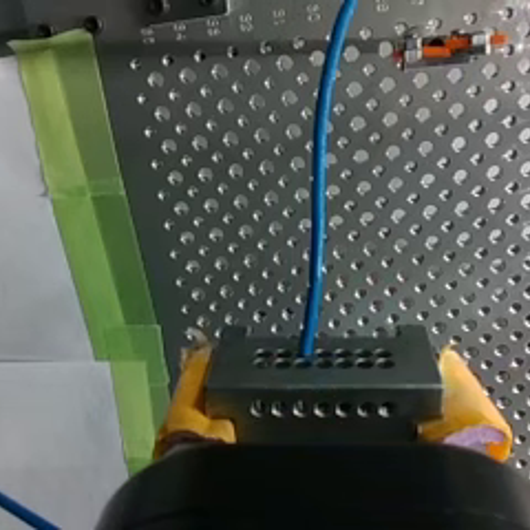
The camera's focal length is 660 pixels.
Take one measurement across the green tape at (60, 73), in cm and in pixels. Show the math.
True span ~ 4.8 cm
Edge pixels: (69, 258), (135, 241)
Span in the image = sqrt((135 - 69)**2 + (258 - 241)**2) = 68 px
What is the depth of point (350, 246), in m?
0.434
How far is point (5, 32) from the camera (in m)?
0.409
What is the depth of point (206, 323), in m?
0.463
